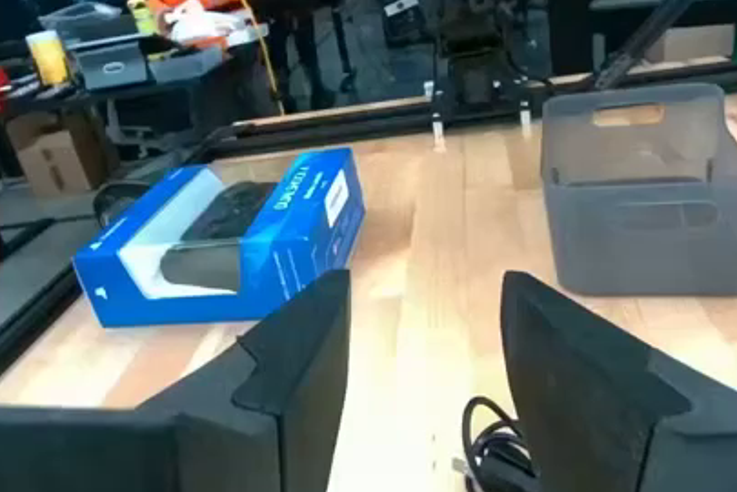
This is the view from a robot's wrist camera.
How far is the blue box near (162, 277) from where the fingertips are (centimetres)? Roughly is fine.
37
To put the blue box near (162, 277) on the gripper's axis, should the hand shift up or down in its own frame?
down
